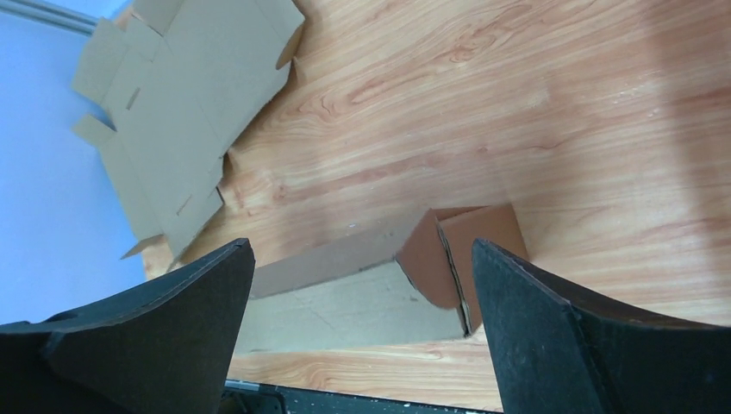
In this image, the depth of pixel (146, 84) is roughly 68.3 centimeters.
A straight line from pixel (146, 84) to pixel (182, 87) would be 11.8 centimeters long.
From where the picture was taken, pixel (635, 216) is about 29.9 centimeters away.
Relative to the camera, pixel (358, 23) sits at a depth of 43.0 centimeters.
